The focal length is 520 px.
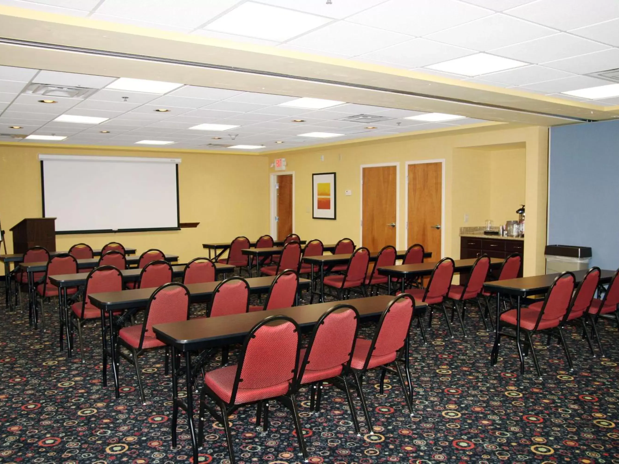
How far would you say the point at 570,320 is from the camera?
17.3 feet

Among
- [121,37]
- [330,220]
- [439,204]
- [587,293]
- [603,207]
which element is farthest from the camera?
[330,220]

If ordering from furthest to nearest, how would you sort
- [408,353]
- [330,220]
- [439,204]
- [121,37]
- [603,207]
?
[330,220]
[439,204]
[603,207]
[408,353]
[121,37]

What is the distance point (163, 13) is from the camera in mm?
3194

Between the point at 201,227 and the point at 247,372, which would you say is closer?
the point at 247,372

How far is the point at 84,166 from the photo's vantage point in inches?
435

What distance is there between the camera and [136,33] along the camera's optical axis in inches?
136

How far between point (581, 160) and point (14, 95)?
716cm

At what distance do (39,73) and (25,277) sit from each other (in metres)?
3.91

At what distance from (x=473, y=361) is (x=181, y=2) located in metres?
4.05

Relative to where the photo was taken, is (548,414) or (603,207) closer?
(548,414)

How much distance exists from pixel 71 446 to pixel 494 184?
864 cm

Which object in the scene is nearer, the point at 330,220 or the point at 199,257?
the point at 199,257

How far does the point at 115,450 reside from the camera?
10.6ft

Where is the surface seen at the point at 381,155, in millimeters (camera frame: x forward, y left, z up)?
(10500, -1447, 1539)

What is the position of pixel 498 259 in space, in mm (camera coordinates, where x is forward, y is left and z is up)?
(7032, -2535, -374)

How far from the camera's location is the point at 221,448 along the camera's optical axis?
3.27 meters

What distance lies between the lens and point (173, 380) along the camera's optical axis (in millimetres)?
3428

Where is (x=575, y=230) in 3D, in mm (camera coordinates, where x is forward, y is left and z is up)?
(7450, -3770, 21)

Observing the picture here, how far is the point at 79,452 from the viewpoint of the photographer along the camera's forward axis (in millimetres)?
3195

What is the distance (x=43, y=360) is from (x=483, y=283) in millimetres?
4527

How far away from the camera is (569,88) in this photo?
535 centimetres

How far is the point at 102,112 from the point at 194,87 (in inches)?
83.2
